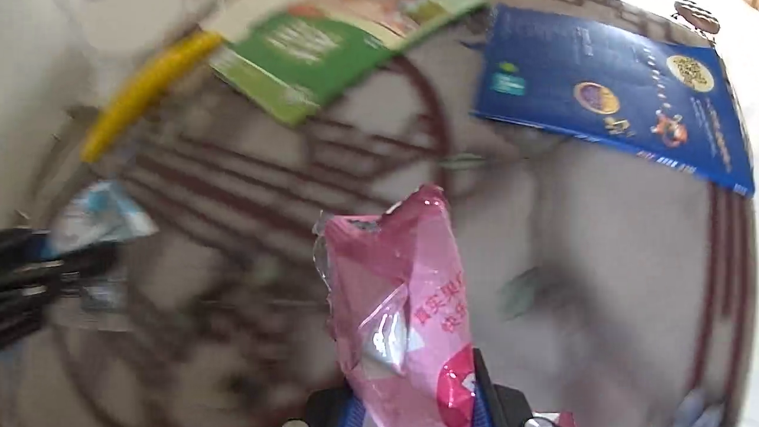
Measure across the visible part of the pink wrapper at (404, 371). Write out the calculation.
True size: about 3.4 cm
Opposite edges: (348, 381), (472, 360)
Size in pixels = sqrt((472 - 348)^2 + (381 - 360)^2) = 126 px
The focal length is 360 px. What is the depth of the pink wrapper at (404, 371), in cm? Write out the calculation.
Distance from the camera = focal length * true size / size in pixels = 360 * 3.4 / 126 = 9.7 cm
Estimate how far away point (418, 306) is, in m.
0.093
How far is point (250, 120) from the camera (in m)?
0.275
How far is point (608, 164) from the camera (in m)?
0.228
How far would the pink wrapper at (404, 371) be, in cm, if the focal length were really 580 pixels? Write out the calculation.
Distance from the camera = focal length * true size / size in pixels = 580 * 3.4 / 126 = 15.7 cm
